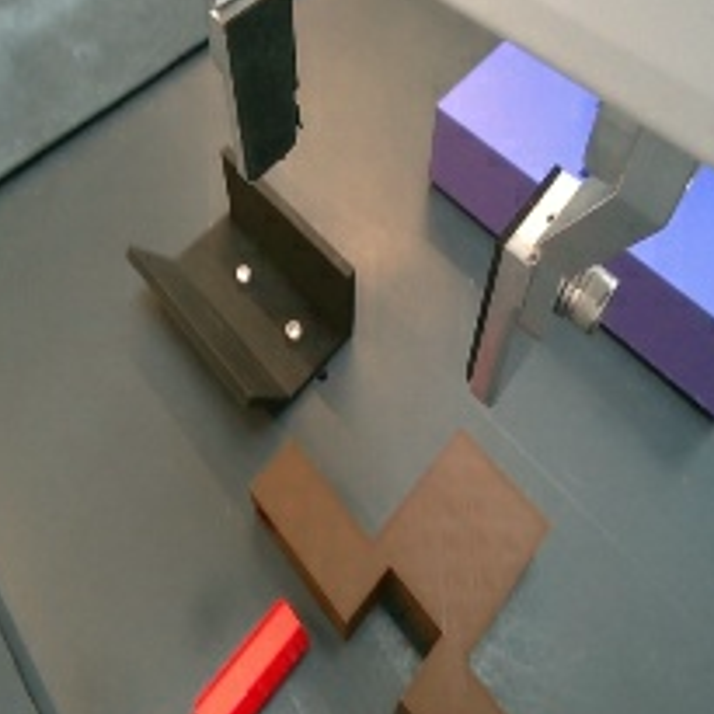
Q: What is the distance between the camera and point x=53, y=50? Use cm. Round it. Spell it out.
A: forty-two centimetres
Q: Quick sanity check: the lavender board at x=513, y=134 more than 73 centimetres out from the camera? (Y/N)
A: N
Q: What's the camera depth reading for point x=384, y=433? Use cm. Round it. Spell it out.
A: thirty-three centimetres
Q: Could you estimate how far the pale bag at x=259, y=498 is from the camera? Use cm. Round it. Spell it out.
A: no pale bag visible
